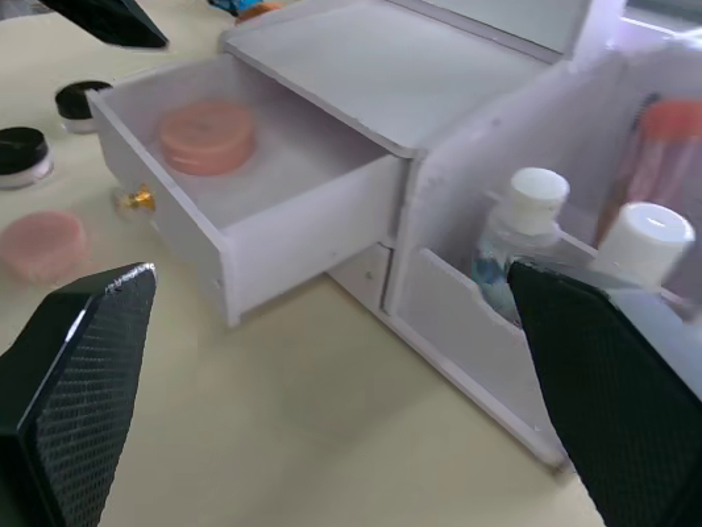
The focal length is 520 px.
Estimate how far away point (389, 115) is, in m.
0.242
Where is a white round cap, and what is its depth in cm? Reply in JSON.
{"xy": [648, 237], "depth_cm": 18.6}
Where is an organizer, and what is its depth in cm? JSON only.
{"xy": [401, 115], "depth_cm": 24.1}
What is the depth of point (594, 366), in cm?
7.3
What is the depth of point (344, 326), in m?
0.295
